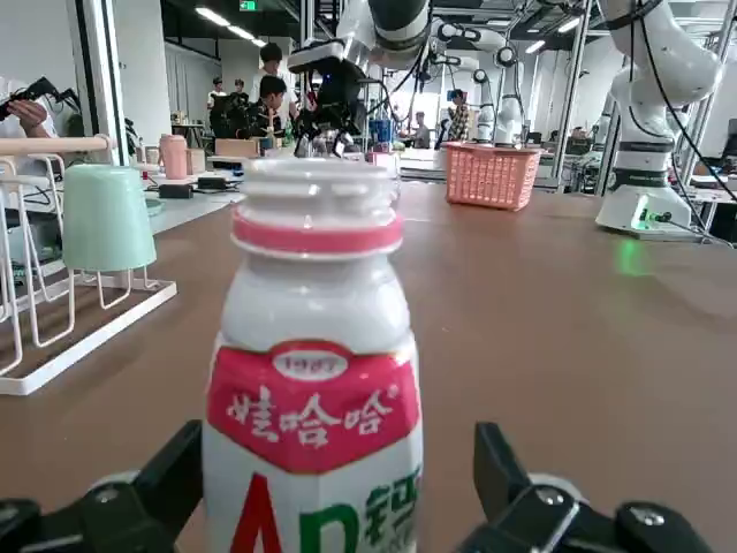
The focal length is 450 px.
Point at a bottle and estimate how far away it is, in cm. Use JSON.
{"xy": [313, 429], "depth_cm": 9.3}
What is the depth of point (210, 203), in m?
1.16
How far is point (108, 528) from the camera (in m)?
0.08
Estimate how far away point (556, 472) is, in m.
0.29
